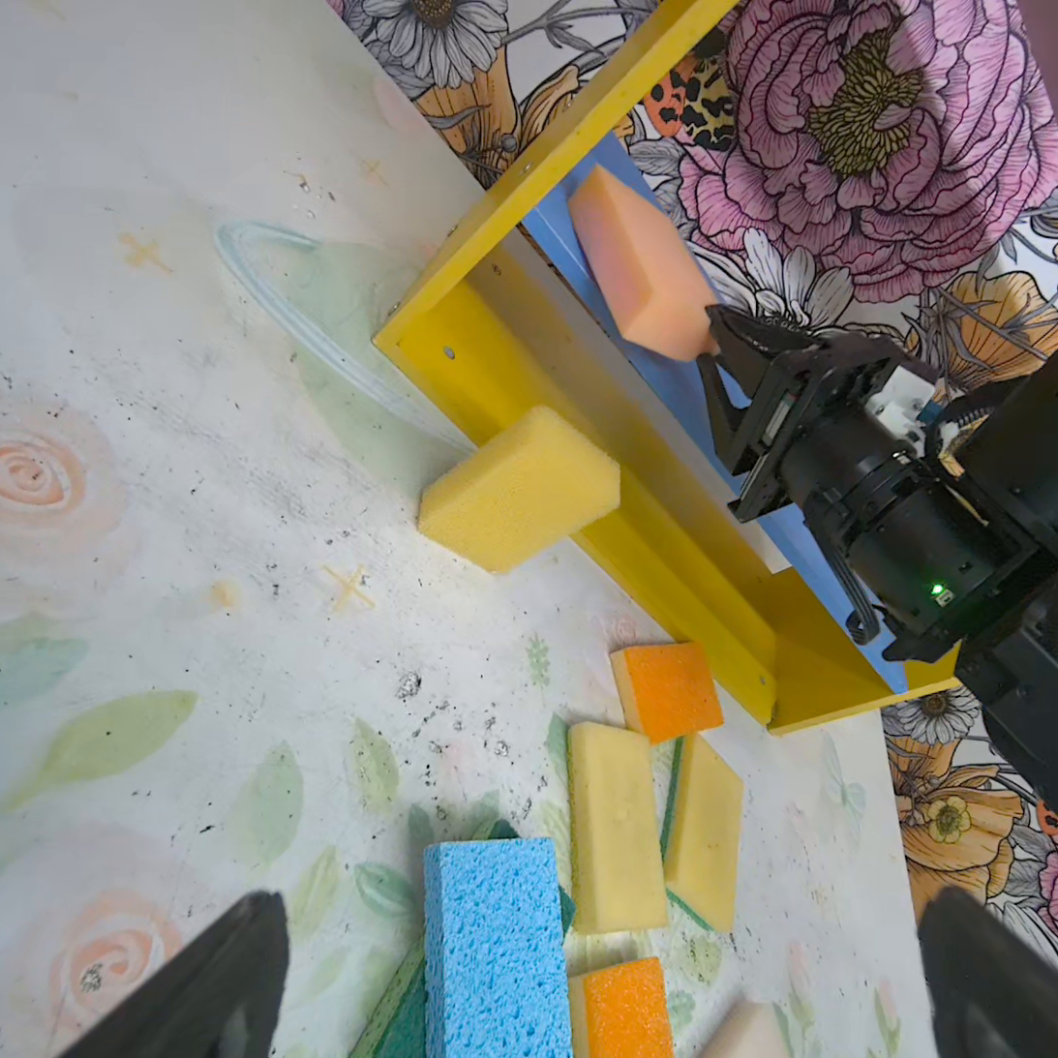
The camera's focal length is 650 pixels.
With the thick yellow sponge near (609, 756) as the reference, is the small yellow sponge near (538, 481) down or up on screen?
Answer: Up
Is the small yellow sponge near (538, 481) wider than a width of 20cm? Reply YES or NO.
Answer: NO
